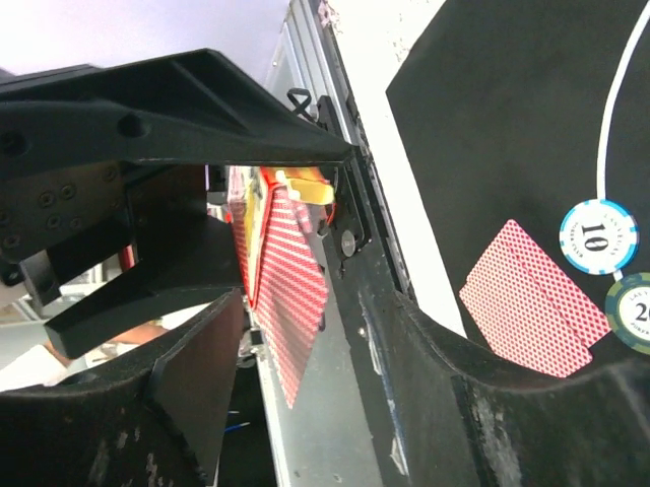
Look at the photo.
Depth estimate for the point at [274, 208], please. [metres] 0.142 m
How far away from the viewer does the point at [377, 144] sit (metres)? 0.401 m
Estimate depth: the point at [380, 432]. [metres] 0.429 m
